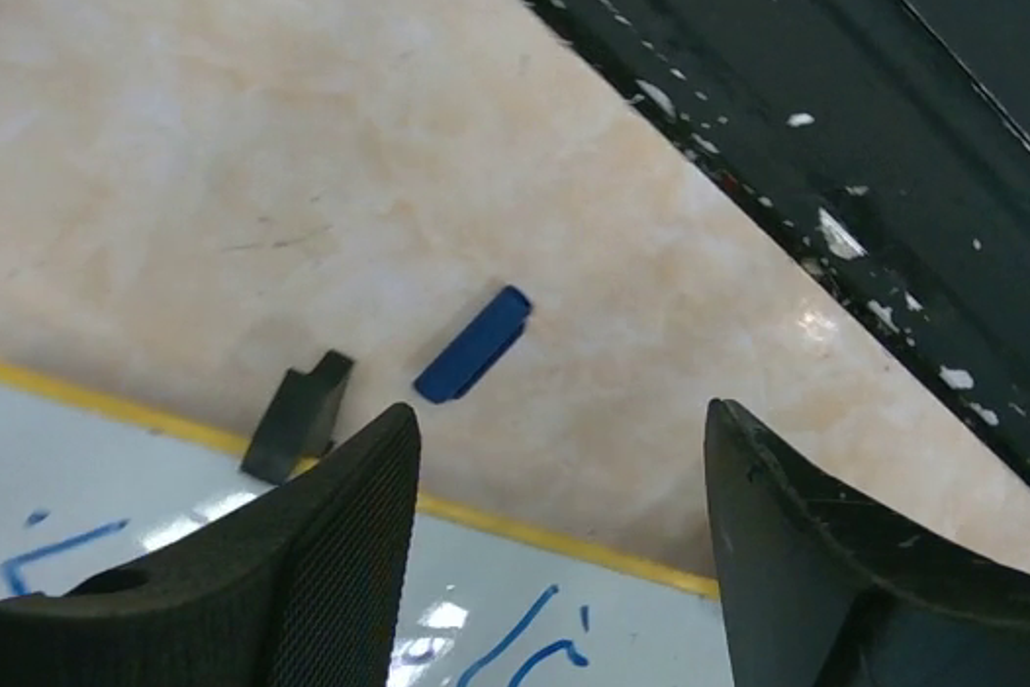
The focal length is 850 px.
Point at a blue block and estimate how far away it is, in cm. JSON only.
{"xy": [494, 331], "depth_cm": 24.6}
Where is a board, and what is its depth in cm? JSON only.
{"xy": [14, 480], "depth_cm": 21.9}
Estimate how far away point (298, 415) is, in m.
0.229
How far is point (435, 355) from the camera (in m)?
0.257
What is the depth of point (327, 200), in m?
0.240
